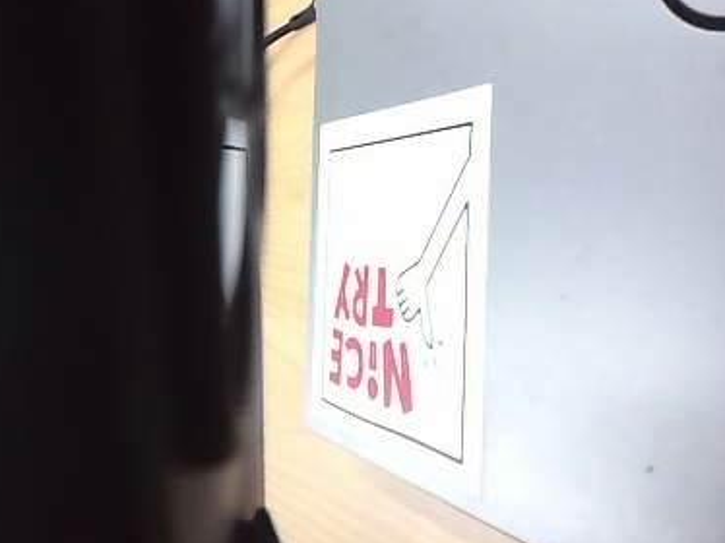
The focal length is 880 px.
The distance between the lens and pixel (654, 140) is 15.3 centimetres.
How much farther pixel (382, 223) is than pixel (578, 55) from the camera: 6.9 centimetres.
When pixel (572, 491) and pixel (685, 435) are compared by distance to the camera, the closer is pixel (685, 435).
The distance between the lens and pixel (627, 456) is 15.9 centimetres.
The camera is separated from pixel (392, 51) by 23.5 centimetres.
